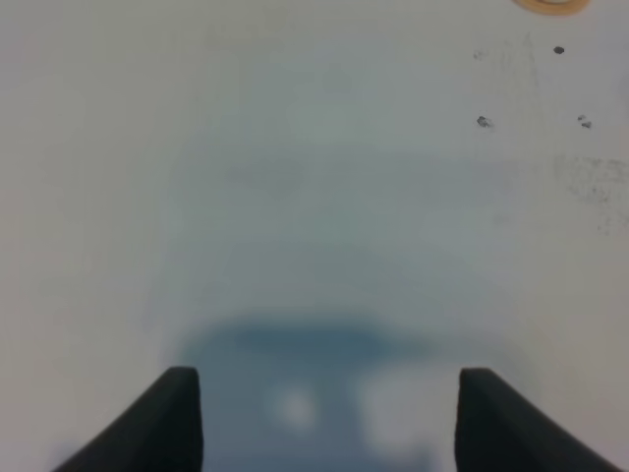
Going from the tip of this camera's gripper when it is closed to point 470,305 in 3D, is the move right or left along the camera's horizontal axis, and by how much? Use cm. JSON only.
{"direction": "right", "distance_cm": 8.1}

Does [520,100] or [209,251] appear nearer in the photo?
[209,251]

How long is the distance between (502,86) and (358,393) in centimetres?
25.2

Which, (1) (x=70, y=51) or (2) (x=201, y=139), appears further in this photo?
(1) (x=70, y=51)

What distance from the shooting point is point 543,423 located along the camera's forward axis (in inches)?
3.74

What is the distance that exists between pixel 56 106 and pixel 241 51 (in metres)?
0.130

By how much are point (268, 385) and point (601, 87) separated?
12.78 inches

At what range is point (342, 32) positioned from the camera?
1.460 feet

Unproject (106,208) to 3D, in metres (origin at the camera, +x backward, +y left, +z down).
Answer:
(-0.354, 0.126, -0.018)

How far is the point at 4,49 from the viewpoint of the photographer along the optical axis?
41.4 cm

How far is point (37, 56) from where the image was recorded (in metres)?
0.413

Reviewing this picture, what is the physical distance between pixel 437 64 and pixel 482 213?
130 millimetres

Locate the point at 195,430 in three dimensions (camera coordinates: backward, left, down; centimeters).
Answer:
(-11.5, 2.4, 3.7)

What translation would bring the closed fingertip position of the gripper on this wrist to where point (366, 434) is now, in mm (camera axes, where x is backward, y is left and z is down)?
(-172, -19, 66)

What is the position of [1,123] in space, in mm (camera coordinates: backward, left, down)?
(-382, 202, -74)

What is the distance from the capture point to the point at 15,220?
1.134ft

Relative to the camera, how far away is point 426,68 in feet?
1.420

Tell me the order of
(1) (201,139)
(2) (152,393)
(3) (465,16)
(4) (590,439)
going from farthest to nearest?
(3) (465,16)
(1) (201,139)
(4) (590,439)
(2) (152,393)

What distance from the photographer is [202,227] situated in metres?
0.351

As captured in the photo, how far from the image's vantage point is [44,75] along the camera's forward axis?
1.326 ft

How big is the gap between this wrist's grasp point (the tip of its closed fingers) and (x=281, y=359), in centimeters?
19.4

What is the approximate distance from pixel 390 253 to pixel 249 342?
0.099m

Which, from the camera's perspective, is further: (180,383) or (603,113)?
(603,113)

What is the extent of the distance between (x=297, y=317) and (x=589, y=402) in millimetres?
158

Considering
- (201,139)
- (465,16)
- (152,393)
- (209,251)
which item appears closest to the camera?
(152,393)

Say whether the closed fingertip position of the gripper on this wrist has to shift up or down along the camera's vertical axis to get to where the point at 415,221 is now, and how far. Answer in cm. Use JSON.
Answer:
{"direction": "up", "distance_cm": 4.1}

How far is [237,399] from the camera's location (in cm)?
30.0
